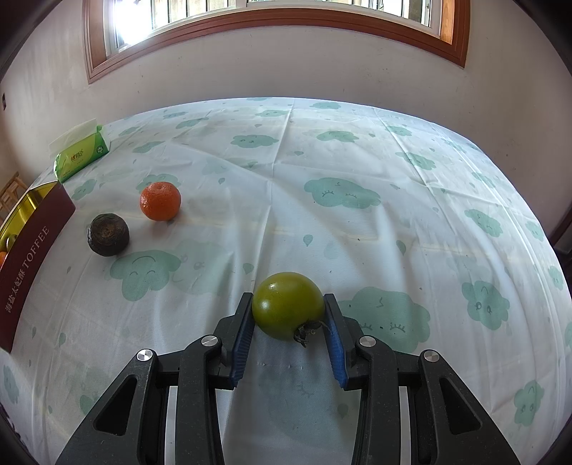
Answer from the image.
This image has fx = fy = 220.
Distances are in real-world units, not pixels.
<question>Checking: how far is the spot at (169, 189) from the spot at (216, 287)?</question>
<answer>~97mm</answer>
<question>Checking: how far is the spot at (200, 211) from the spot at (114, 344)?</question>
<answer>~131mm</answer>
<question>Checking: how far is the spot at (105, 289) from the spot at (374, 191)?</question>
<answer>~258mm</answer>
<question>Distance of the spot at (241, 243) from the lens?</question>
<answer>~158mm</answer>
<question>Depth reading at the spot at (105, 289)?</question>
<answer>~128mm</answer>
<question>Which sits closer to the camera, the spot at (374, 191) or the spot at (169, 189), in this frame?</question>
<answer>the spot at (169, 189)</answer>
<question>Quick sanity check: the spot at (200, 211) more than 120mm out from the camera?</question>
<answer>yes</answer>
